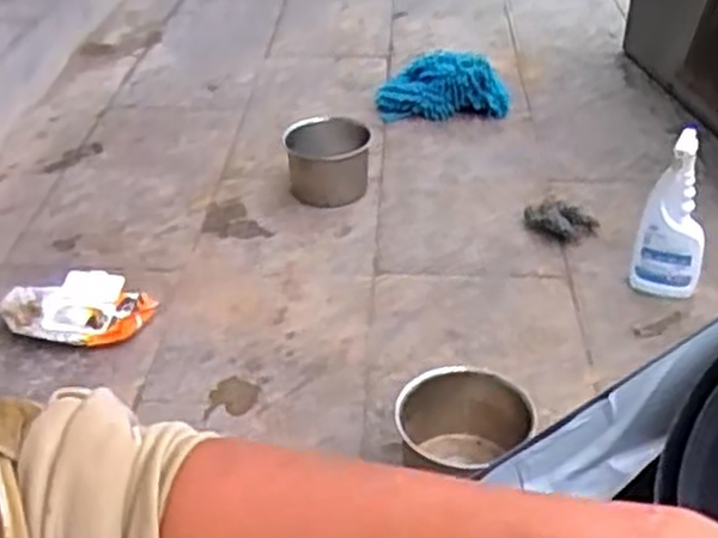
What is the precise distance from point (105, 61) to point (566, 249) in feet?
3.850

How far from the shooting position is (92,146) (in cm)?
174.4

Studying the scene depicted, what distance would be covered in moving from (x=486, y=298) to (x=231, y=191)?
1.691ft

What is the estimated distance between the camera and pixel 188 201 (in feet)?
5.203

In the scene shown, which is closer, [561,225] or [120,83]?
[561,225]

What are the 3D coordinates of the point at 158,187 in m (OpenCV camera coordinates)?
(-0.355, -0.145, 1.604)

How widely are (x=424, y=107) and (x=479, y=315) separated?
0.693 m

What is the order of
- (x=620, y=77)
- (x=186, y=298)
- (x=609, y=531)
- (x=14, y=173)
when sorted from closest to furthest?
(x=609, y=531), (x=186, y=298), (x=14, y=173), (x=620, y=77)

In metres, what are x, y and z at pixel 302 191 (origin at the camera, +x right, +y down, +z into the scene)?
(-0.097, -0.131, 1.541)

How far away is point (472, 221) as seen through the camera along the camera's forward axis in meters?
1.543

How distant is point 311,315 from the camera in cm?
128.7

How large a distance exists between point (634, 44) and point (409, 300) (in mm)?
1129

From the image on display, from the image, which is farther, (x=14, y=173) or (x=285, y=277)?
(x=14, y=173)

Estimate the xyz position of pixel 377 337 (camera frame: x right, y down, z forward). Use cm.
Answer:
(2.6, 9.5, 125.8)

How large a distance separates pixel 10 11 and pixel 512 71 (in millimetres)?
1128

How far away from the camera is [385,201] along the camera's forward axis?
60.91 inches

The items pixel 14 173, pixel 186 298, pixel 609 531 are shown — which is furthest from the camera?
pixel 14 173

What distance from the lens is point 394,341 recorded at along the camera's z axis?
4.153ft

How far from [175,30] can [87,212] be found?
77.0 centimetres

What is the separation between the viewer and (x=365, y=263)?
55.07 inches

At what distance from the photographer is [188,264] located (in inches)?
54.96

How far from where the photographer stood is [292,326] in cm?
126.7

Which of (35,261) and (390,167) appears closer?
(35,261)
